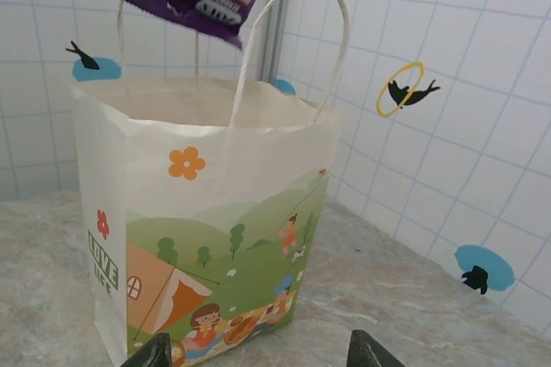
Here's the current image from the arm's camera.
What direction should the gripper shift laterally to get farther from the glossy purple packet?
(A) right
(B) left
A
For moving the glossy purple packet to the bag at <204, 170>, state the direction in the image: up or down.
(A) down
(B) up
A
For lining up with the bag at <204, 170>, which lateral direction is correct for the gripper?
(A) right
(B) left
B
